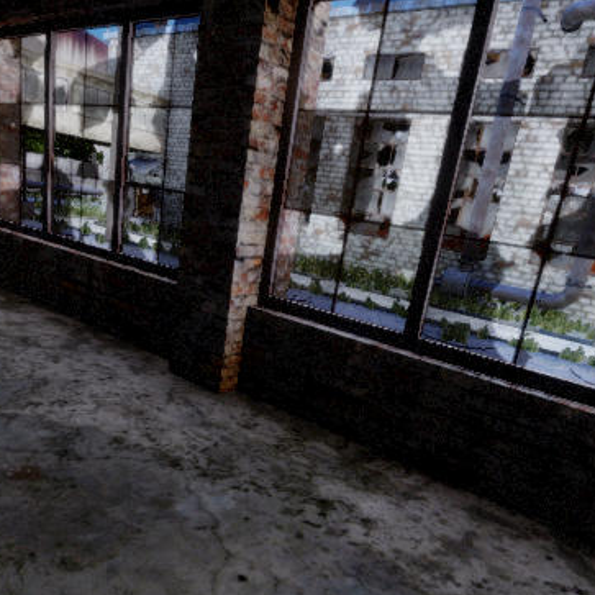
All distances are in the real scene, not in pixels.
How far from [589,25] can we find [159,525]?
23224 mm

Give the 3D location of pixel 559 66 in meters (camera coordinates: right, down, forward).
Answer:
(9.41, -8.15, 20.67)

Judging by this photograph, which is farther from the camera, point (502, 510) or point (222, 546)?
point (502, 510)

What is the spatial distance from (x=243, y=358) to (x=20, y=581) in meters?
2.46

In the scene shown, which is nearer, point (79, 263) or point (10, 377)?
point (10, 377)

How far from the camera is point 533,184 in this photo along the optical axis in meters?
21.2

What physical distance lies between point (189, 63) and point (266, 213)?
102 feet

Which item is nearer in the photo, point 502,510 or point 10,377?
point 502,510

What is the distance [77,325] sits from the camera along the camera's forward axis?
5328mm

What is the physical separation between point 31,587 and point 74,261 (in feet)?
13.6

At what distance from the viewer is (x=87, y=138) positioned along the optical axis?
2968 cm

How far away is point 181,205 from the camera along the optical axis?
32.8 metres

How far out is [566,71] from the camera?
20538 millimetres

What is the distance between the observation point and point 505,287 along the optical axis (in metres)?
20.7

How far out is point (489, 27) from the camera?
10.2 feet

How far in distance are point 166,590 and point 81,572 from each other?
1.14 feet

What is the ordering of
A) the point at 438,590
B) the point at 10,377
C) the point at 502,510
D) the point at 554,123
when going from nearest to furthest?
the point at 438,590
the point at 502,510
the point at 10,377
the point at 554,123

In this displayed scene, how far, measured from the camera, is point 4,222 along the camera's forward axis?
6516 millimetres

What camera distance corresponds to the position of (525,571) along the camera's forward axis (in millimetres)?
2400

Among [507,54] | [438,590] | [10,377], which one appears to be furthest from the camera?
[507,54]

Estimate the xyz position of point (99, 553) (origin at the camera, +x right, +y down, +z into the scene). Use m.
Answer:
(-0.83, 1.07, 2.04)

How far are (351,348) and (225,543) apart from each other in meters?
1.66

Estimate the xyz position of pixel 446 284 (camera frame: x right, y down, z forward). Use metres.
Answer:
(5.95, -0.38, 21.65)
